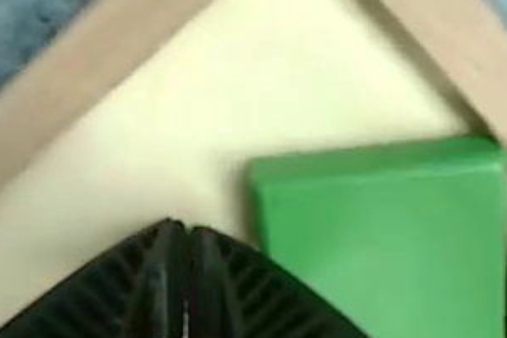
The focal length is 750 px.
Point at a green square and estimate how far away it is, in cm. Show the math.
Location: (392, 231)
Edges: (272, 258), (505, 244)
Span in pixels = √((505 − 272)² + (258 − 244)²) = 233 px
Real span ≈ 3.3 cm
Depth = focal length × real span ÷ span in pixels = 750 × 3.3 ÷ 233 = 10.6 cm
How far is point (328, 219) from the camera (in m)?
0.107
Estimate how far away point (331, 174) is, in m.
0.105
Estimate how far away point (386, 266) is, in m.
0.110
